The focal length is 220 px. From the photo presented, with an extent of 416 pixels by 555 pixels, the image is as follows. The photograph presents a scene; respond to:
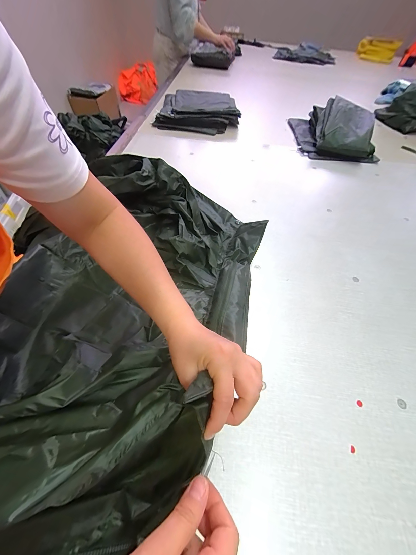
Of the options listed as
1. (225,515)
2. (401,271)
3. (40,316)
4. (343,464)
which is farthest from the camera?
(401,271)

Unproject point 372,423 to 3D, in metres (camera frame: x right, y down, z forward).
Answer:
(0.249, 0.221, 0.326)

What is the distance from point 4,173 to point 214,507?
0.348 m

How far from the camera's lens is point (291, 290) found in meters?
0.460

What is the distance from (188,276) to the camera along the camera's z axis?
0.436 m

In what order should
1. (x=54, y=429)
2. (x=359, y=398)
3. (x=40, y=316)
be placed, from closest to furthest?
1. (x=54, y=429)
2. (x=359, y=398)
3. (x=40, y=316)

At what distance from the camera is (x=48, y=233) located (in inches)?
19.85

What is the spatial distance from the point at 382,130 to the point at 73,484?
5.379 ft

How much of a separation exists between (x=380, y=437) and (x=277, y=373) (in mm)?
163

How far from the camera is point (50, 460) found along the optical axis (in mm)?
227

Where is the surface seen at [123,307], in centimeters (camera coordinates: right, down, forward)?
(-15.9, 5.6, 40.6)

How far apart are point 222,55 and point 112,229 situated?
1.808 meters

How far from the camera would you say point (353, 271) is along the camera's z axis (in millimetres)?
507

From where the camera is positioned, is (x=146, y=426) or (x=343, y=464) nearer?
(x=146, y=426)

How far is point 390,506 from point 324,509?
87 mm

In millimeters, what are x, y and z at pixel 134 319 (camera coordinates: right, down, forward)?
(-135, 76, 394)

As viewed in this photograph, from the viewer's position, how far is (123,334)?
0.377 metres

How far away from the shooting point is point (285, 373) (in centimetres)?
36.1

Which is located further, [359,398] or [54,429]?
[359,398]

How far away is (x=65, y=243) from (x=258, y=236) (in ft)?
1.329

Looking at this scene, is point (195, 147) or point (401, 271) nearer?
point (401, 271)

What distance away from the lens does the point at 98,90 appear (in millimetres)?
2107

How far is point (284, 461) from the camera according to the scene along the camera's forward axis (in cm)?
29.3
